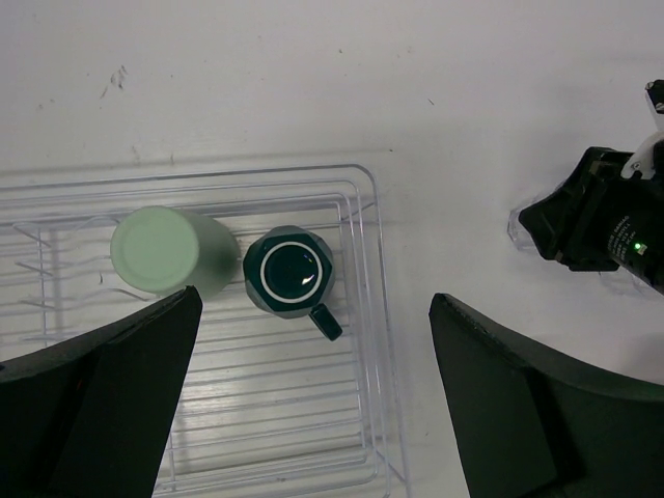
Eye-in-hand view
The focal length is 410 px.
The camera is separated from the spot at pixel (211, 211) by 43.5cm.
Seen from the camera, the spot at pixel (495, 99) lies further off than the tumbler at (167, 252) by about 20.6cm.
The estimated depth of the mug at (288, 272) from the camera is 30.7cm.
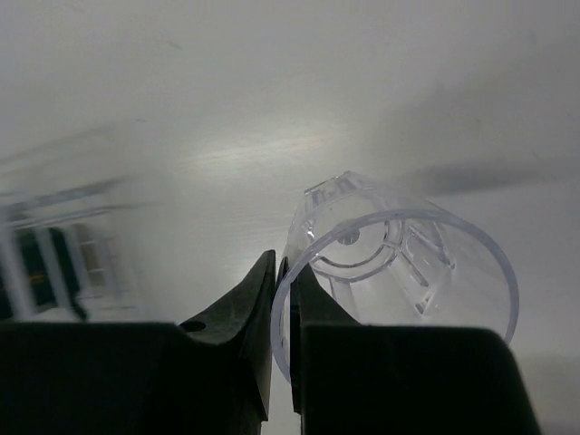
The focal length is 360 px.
The camera is separated from the dish rack at (54, 246) by 34.9cm.
Seen from the camera, the spot at pixel (59, 62) lies further off than the spot at pixel (536, 343) by about 9.9cm.
The estimated depth of the spot at pixel (294, 207) from the camera is 30.7cm.
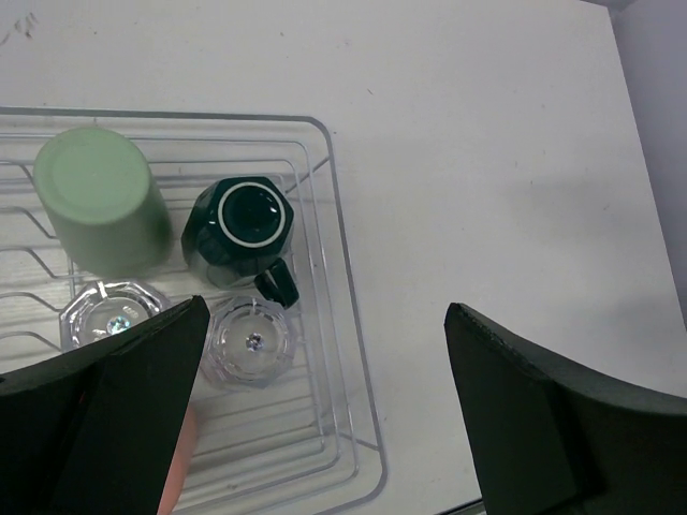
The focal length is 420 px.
The camera is separated from the dark teal mug at (246, 225) by 28.9cm.
Seen from the camera, the pale green tumbler at (100, 210) lies further off than the spot at pixel (90, 359) by about 15.0cm.
The estimated depth of the spot at pixel (353, 166) from the camera is 48.5cm.
